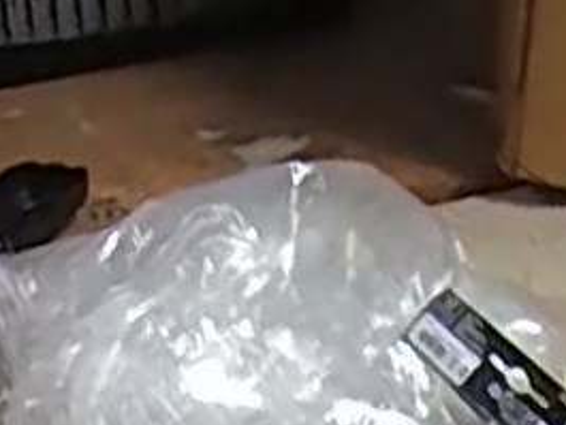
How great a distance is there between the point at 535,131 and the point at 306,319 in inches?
9.37

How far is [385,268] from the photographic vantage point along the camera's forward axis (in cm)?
63.9

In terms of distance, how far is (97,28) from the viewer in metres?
0.991

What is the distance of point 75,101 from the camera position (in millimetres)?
966

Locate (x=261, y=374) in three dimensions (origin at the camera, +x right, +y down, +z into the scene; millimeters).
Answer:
(-9, 68, 606)

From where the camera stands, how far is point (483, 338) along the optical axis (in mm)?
619

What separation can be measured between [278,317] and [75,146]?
325 millimetres

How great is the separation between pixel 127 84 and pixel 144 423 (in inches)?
16.16

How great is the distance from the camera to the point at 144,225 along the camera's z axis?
2.019 ft

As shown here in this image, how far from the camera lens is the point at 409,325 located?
0.612 metres

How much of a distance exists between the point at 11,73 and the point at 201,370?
1.394 feet

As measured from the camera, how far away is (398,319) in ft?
2.012

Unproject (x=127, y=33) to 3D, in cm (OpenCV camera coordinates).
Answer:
(-10.7, -12.3, 98.9)

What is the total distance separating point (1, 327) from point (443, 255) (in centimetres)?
20.5

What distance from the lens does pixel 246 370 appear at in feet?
1.986

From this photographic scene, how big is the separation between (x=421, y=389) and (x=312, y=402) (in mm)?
44

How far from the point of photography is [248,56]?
3.260ft

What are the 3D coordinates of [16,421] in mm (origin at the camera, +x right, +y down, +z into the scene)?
(-100, 79, 532)
